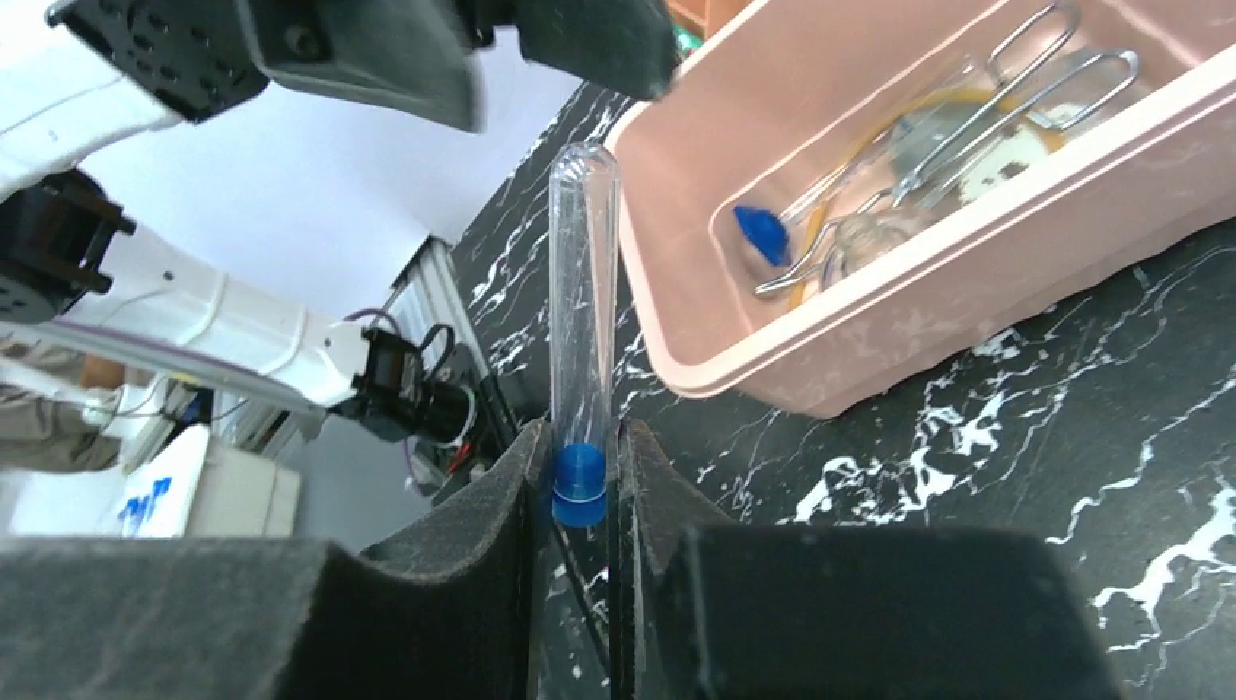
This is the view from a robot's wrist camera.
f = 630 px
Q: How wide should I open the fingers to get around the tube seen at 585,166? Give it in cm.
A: 1.2
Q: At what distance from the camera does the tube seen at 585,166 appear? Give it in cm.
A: 10.4
